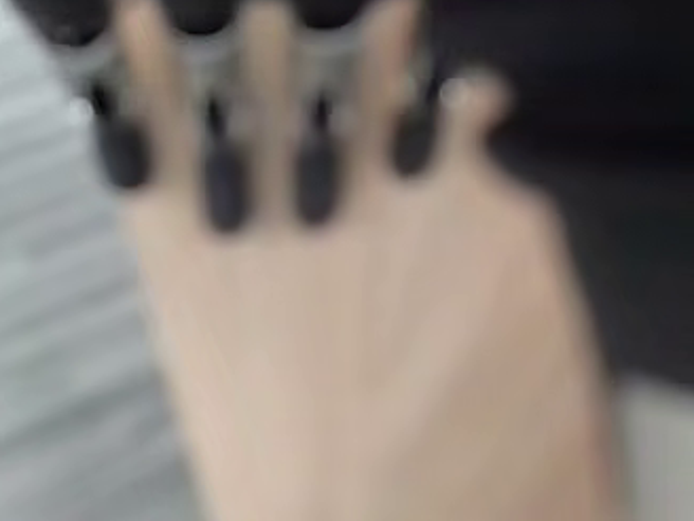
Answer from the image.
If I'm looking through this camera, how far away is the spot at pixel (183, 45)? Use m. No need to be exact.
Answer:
0.15
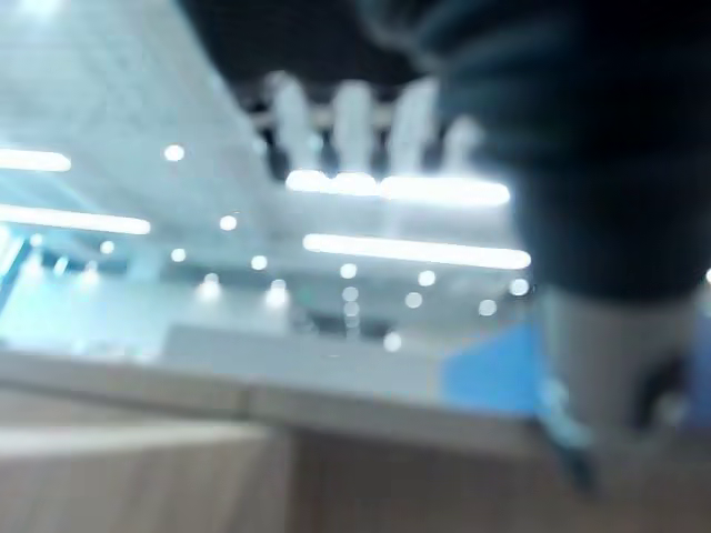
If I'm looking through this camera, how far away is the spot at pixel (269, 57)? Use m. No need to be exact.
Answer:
0.11
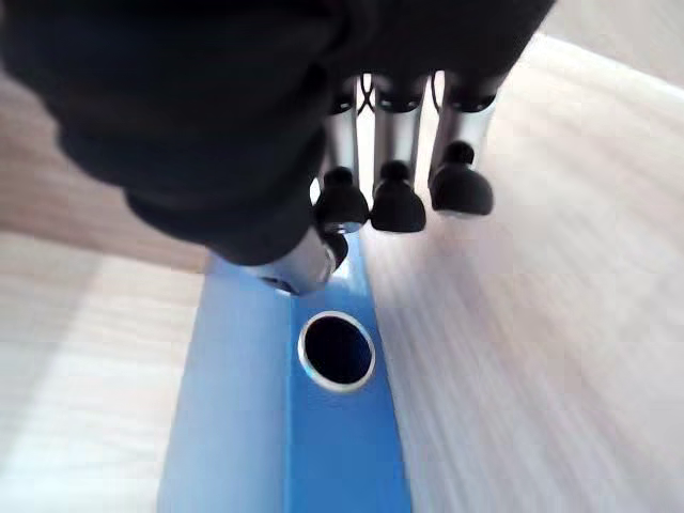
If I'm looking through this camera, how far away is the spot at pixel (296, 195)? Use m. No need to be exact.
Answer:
0.07
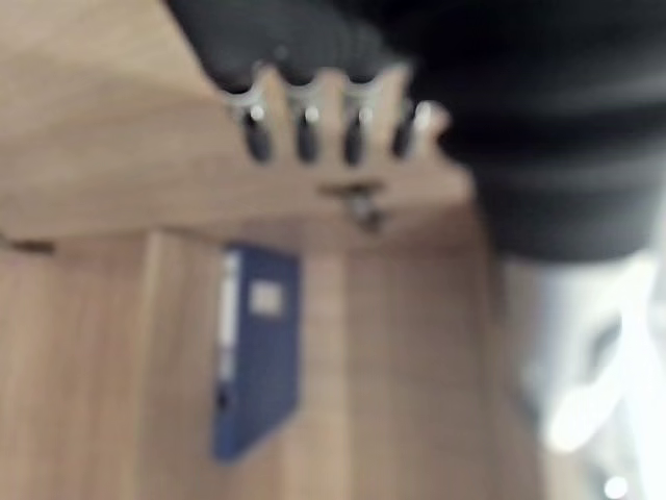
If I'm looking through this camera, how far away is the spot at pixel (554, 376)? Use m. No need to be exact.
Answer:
0.14
